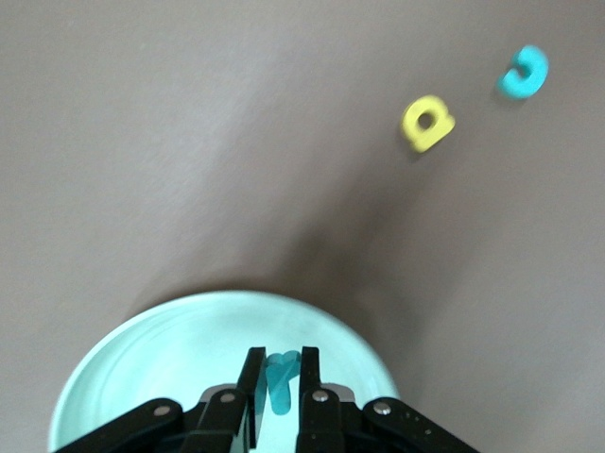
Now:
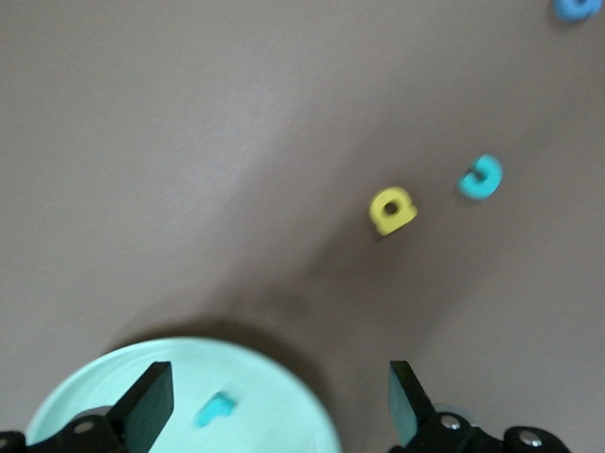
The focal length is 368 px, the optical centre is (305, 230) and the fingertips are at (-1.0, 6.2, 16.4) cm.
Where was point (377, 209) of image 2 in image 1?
[411, 123]
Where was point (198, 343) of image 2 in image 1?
[234, 299]
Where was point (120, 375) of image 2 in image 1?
[146, 345]
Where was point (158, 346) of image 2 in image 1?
[185, 307]
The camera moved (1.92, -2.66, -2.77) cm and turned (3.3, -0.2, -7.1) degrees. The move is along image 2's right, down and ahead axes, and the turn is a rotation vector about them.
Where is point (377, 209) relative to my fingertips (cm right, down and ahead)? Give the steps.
Match in image 1: (411, 123)
Lens distortion: small
With the camera's turn undone = (411, 123) rotated by (-3.3, 0.2, 7.1) degrees = (422, 159)
Disparity in y = 159 - 209 = -50 px
Pixels from centre = 159 - 230 = -71 px
Depth = (focal length * move down - pixels from centre * move ahead) / disparity = (368 * (-2.66) - (-71) * (-2.77)) / (-50) = (-978.88 - 196.67) / (-50) = -1175.55 / (-50) = 23.5 cm
Right of the camera = (x - centre x) * depth / focal length = (377 - 305) * 23.5 / 368 = 4.6 cm
Down from the camera = (y - centre y) * depth / focal length = (209 - 230) * 23.5 / 368 = -1.3 cm
Offset = (right, down, depth) - fingertips = (4.6, -1.3, 23.5) - (-1.0, 6.2, 16.4) = (5.6, -7.5, 7.1) cm
Would closing now pinch that exact spot? no
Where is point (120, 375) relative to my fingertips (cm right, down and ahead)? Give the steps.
Match in image 1: (146, 345)
Lens distortion: small
With the camera's turn undone = (146, 345) rotated by (-3.3, 0.2, 7.1) degrees = (130, 347)
Disparity in y = 347 - 375 = -28 px
Pixels from centre = 347 - 230 = 117 px
Depth = (focal length * move down - pixels from centre * move ahead) / disparity = (368 * (-2.66) - 117 * (-2.77)) / (-28) = (-978.88 - (-324.09)) / (-28) = -654.79 / (-28) = 23.4 cm
Right of the camera: about -11.9 cm
Down from the camera: about 9.3 cm
Offset = (right, down, depth) - fingertips = (-11.9, 9.3, 23.4) - (-1.0, 6.2, 16.4) = (-10.9, 3.1, 7.0) cm
Would closing now pinch that exact spot? no
